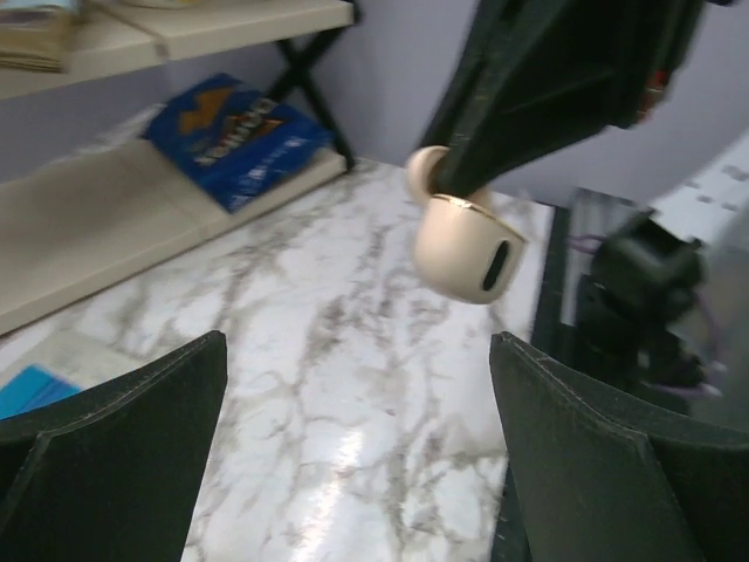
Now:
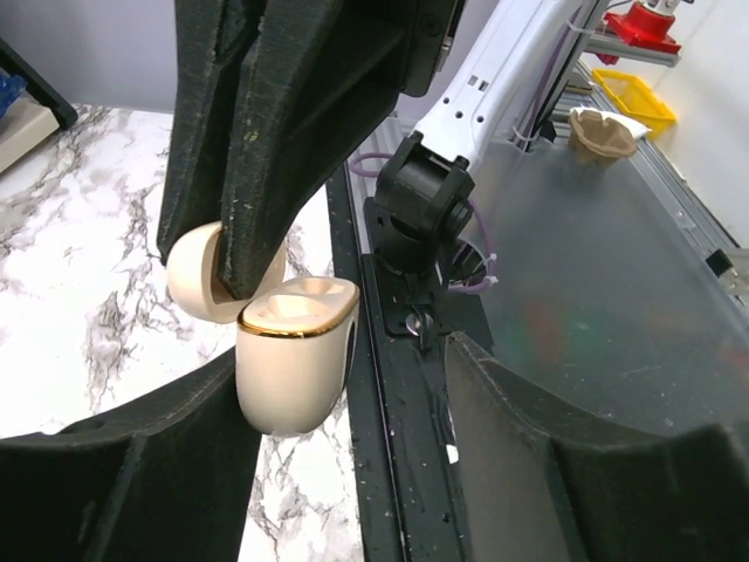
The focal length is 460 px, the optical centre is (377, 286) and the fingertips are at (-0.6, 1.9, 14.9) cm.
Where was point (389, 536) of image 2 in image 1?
out of view
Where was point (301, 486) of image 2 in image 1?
[440, 509]
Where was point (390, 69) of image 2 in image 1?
[597, 99]
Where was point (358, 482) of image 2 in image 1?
[496, 534]
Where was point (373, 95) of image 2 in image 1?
[580, 115]
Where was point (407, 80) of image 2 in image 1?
[619, 118]
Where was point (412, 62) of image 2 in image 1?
[625, 105]
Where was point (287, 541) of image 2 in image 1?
[413, 550]
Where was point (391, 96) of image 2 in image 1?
[597, 122]
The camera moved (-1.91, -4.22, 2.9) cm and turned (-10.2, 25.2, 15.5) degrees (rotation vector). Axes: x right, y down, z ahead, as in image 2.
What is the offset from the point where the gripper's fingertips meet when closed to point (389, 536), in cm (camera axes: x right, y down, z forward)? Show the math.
Match in image 1: out of view, so can't triangulate
Estimated depth ~ 34.4 cm
Right of the camera ~ 0.9 cm
Down from the camera ~ 18.9 cm
Offset = (right, down, depth) - fingertips = (0.9, 18.9, 34.4) - (-0.6, 1.9, 14.9) = (1.5, 17.0, 19.5) cm
If I closed now, would that point be between the fingertips? no
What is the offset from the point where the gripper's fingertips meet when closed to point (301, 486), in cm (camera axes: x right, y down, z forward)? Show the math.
Match in image 1: (440, 509)
Lens distortion: small
Without the rotation = (440, 509) rotated by (10.2, -25.2, -15.5) degrees = (283, 420)
Shift in y = 420 - 486 = -66 px
Pixels from centre = 420 - 286 = 134 px
Depth = (focal length * move down - pixels from centre * move ahead) / shift = (460 * (-4.22) - 134 * 2.9) / (-66) = (-1941.2 - 388.6) / (-66) = -2329.8 / (-66) = 35.3 cm
Right of the camera ~ -5.9 cm
Down from the camera ~ 15.5 cm
Offset = (right, down, depth) - fingertips = (-5.9, 15.5, 35.3) - (-0.6, 1.9, 14.9) = (-5.3, 13.6, 20.4) cm
If I closed now, would that point be between the fingertips? no
